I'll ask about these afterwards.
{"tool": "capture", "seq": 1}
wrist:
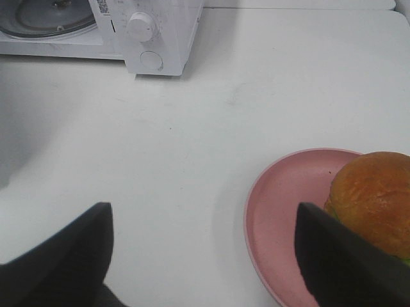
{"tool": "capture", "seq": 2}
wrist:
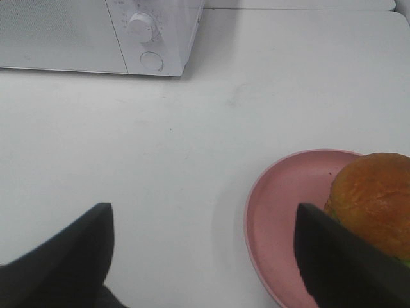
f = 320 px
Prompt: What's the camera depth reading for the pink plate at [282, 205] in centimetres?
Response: 37.0 centimetres

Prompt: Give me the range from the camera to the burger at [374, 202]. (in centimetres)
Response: 27.7 centimetres

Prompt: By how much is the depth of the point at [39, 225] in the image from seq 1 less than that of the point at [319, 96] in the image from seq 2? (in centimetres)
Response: 10.9 centimetres

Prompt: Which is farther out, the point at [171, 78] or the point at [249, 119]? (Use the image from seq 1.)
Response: the point at [171, 78]

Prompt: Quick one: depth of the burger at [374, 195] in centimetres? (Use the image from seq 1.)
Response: 27.9 centimetres

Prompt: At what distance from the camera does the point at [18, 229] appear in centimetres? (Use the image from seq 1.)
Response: 38.2 centimetres

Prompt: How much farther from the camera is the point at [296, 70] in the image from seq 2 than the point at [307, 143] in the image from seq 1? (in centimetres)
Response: 10.4 centimetres

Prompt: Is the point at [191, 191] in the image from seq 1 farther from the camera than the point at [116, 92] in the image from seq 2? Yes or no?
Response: no

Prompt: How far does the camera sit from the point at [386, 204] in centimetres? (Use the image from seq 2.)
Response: 27.3 centimetres

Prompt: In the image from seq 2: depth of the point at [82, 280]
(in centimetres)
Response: 9.1 centimetres

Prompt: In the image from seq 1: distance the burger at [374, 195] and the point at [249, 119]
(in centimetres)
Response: 22.1 centimetres

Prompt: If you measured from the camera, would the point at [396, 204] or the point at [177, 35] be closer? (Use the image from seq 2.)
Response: the point at [396, 204]

